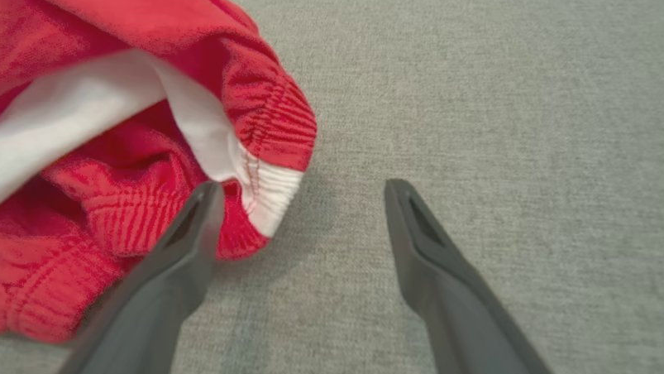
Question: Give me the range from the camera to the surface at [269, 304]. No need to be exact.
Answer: 5 inches

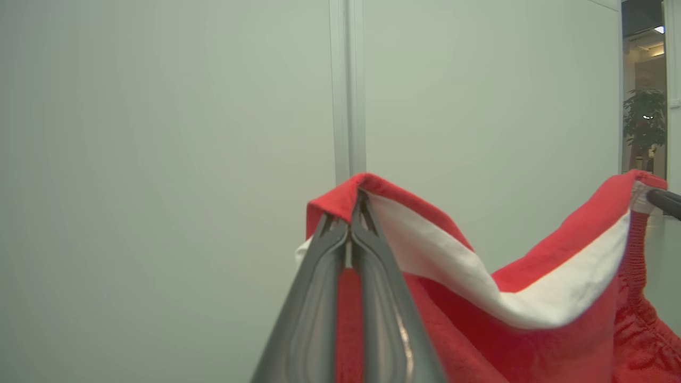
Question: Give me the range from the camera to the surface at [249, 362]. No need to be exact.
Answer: 19 inches

